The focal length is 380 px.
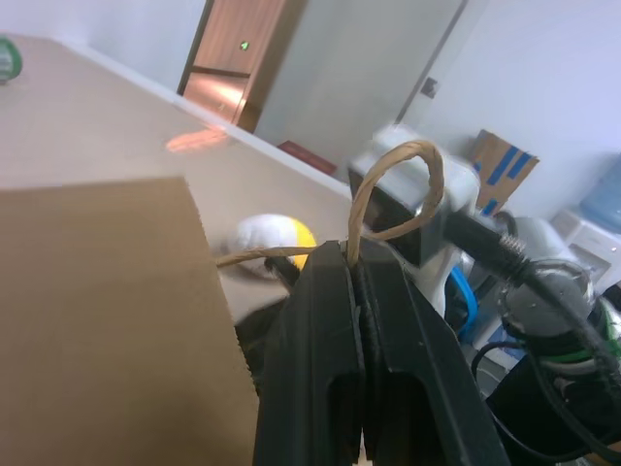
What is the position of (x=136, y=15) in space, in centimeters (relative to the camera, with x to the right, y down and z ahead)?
(-38.7, -48.3, 83.8)

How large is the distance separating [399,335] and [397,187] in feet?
0.291

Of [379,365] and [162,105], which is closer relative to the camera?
[379,365]

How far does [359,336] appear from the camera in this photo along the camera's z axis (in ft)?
0.198

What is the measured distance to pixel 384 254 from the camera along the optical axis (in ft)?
0.264

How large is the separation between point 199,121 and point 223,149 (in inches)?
4.37

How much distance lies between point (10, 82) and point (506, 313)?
60.7 centimetres

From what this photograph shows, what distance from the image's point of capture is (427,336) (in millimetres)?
63

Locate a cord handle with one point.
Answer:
[392,184]

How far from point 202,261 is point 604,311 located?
26.7 cm

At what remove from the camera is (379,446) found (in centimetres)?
6.3

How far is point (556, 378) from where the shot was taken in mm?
282

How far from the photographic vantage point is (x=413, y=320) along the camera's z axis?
64mm

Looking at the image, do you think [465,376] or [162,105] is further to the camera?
[162,105]

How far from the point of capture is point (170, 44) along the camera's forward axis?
3.143ft

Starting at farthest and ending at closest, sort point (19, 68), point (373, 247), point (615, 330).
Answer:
point (19, 68)
point (615, 330)
point (373, 247)

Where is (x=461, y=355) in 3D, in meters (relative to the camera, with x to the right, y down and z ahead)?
(0.025, 0.020, 0.062)

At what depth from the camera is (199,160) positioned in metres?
0.544
